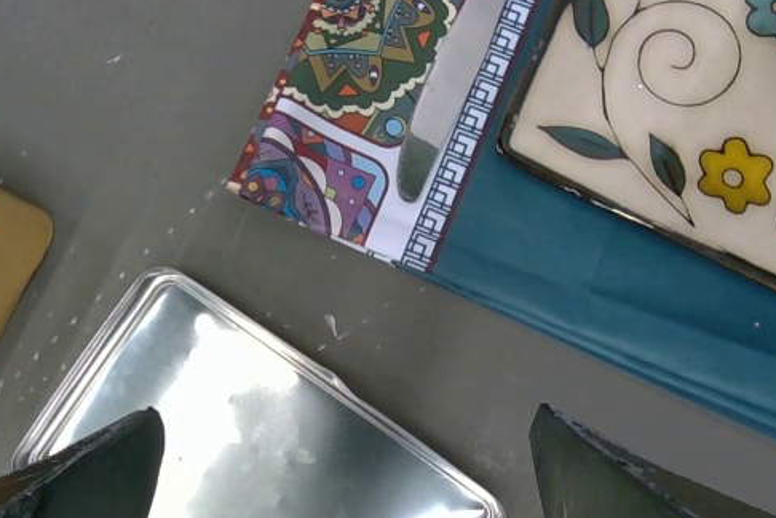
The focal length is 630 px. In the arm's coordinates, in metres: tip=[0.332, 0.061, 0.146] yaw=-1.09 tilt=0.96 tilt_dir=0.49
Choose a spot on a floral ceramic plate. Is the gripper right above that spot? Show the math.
Floral ceramic plate: at (676, 104)
Spot straight below the gripper: (353, 411)
Error right in the image ≈ 0.140 m
Error up in the image ≈ 0.134 m
Image right, in the arm's axes = (cos(yaw), sin(yaw)) = (cos(-1.09), sin(-1.09)) = (0.462, -0.887)
Image up, in the arm's axes = (-sin(yaw), cos(yaw)) = (0.887, 0.462)
Move = error right × image right + error up × image up = 0.140 × (0.462, -0.887) + 0.134 × (0.887, 0.462) = (0.184, -0.062) m
Target = tip + move = (0.332, 0.061) + (0.184, -0.062) = (0.516, -0.001) m
Distance to move = √(0.184² + (-0.062)²) = 0.194 m
Lined up (within 0.02 m)? 0.194 ≥ 0.02, so no
